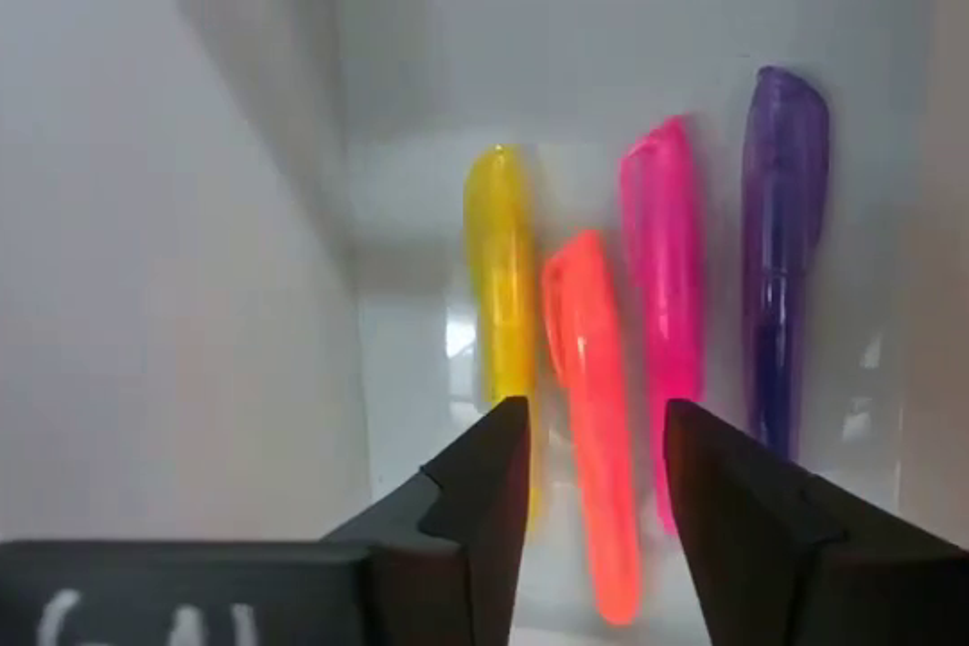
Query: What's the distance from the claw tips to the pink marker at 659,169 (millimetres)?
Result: 53 mm
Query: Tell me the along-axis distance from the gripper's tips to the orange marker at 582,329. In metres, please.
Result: 0.021 m
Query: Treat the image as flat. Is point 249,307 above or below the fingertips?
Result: Above
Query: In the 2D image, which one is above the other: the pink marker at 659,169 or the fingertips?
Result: The pink marker at 659,169
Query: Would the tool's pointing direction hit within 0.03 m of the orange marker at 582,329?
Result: Yes
